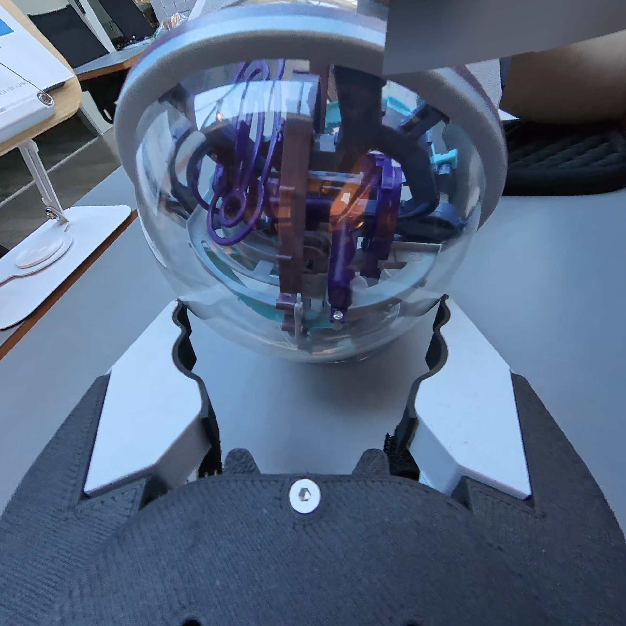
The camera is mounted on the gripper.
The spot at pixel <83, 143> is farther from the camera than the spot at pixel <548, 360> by 3.54 metres.
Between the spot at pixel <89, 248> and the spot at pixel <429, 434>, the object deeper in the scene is the spot at pixel <89, 248>.
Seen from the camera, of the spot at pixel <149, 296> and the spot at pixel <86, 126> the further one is the spot at pixel <86, 126>.
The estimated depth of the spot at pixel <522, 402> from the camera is 0.07 metres.
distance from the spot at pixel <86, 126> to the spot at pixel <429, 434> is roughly 5.71 metres
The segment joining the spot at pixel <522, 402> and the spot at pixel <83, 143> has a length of 5.46 metres.
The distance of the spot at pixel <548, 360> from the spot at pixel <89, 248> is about 0.50 metres.
